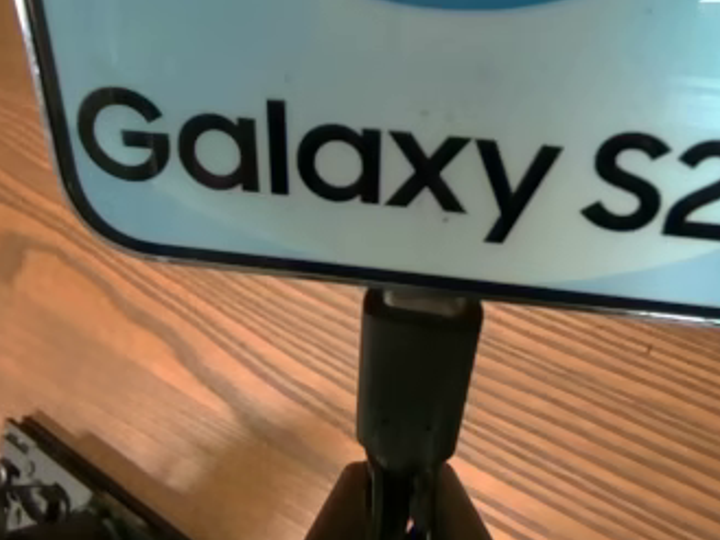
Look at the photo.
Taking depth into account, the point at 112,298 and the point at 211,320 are 10 cm apart.
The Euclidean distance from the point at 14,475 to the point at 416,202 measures 55 cm.
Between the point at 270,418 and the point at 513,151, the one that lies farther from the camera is the point at 270,418.
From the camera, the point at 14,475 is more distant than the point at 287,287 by 9 cm.
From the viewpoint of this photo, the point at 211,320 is 47 cm away.
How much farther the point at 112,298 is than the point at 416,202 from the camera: 46 cm.
